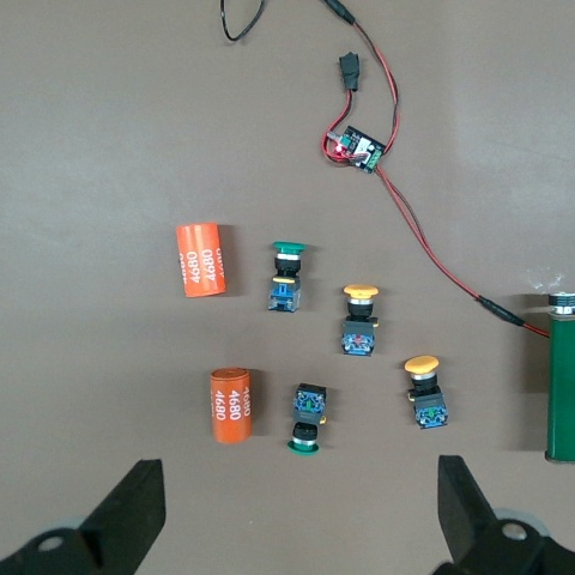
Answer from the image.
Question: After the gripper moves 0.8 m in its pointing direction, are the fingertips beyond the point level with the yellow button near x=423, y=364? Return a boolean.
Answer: True

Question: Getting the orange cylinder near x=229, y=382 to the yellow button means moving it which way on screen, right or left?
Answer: Right.

